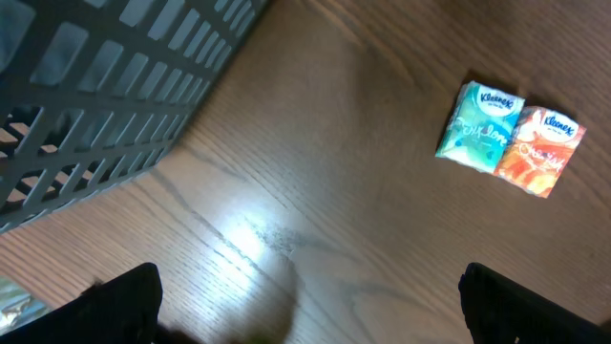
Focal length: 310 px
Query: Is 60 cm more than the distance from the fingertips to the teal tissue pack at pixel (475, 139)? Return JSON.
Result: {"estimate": true}
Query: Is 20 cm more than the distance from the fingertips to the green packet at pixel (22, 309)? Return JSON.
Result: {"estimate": false}
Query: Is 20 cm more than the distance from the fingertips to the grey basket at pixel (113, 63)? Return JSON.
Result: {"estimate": true}
